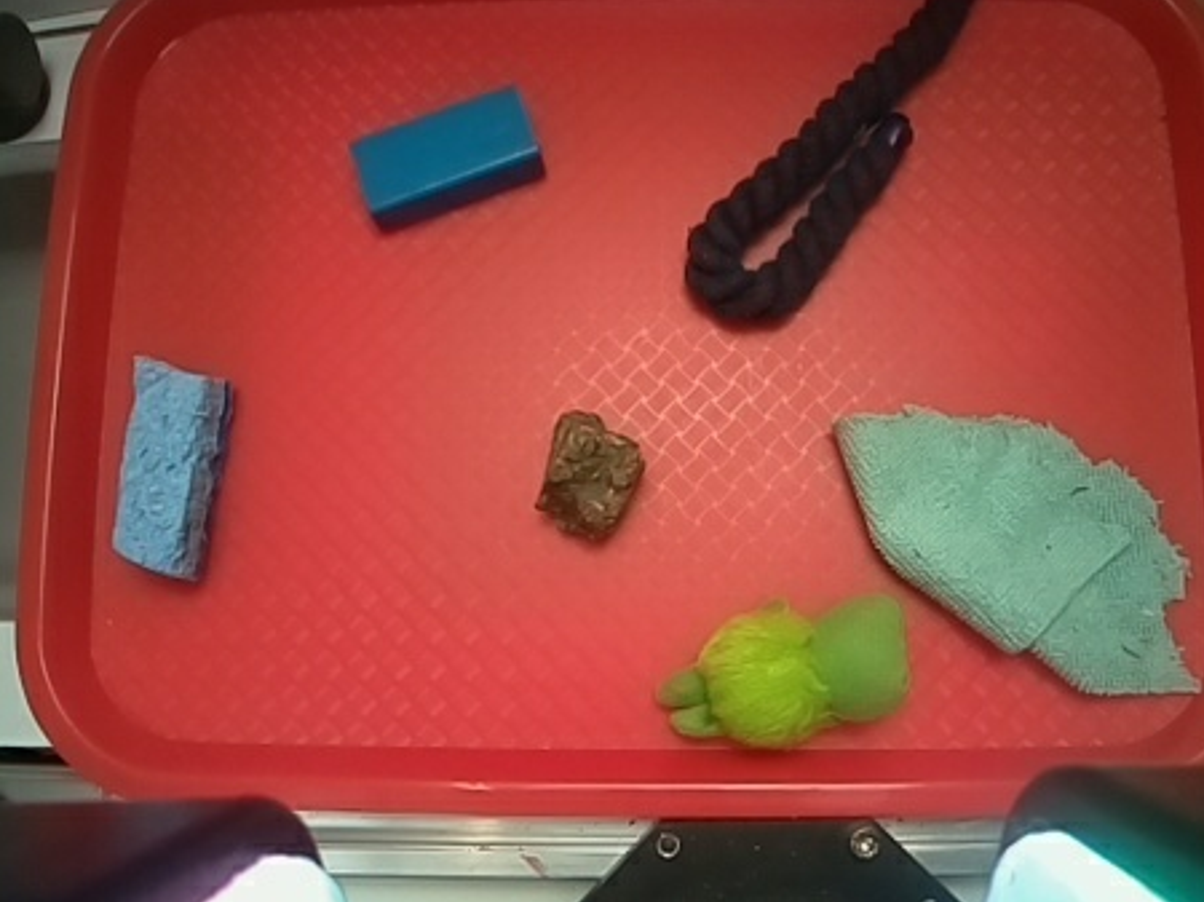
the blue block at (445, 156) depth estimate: 12 inches
